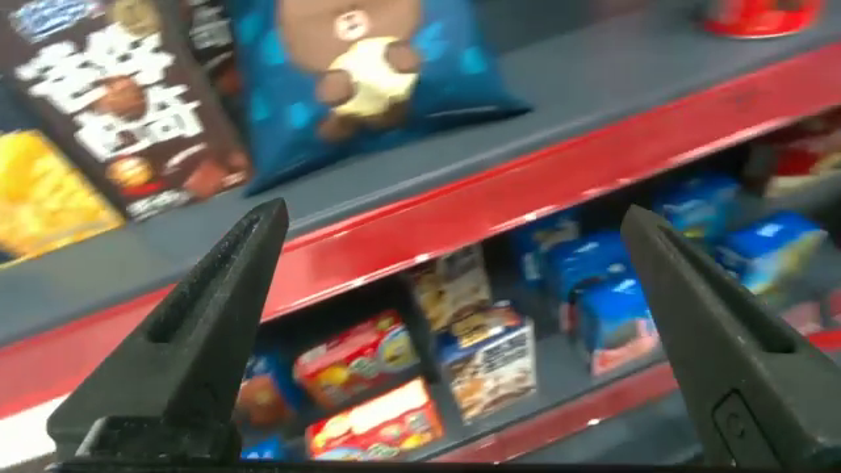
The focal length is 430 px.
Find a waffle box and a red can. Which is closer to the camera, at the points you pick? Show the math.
Waffle box: pixel (486, 342), depth: about 48.1 cm
Red can: pixel (754, 21), depth: about 31.3 cm
Depths: 31.3 < 48.1
Closer: red can
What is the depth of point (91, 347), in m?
0.276
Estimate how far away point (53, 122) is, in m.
0.251
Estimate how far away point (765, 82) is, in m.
0.288
